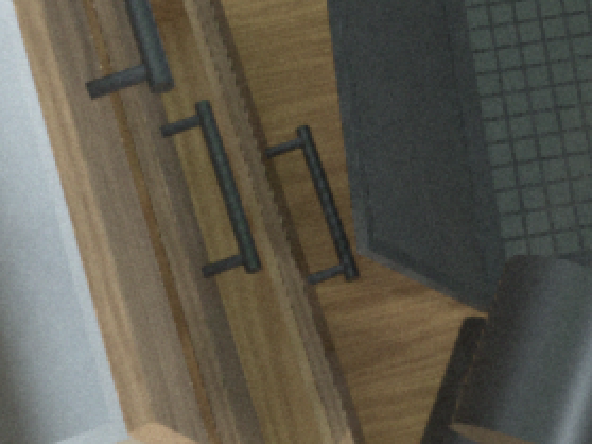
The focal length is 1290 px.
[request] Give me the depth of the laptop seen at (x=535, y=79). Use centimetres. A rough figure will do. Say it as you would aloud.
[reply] ninety-six centimetres
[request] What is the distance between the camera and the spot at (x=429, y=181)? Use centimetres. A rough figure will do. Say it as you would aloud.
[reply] eighty-six centimetres
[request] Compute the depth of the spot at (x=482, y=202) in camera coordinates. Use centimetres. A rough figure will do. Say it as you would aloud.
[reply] ninety-four centimetres
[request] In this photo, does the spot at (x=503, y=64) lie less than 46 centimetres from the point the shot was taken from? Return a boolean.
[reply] false
